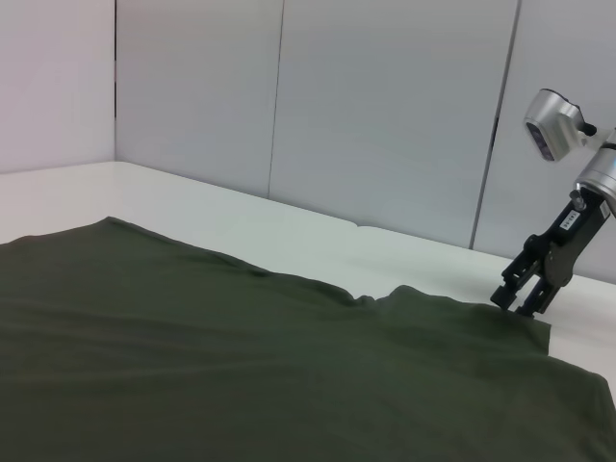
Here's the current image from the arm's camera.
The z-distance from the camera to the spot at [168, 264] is 69.8 centimetres.
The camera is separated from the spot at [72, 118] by 110.0 centimetres.
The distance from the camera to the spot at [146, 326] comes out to 54.4 centimetres.
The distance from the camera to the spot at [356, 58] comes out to 91.7 centimetres.
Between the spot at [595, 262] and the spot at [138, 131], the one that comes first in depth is the spot at [595, 262].
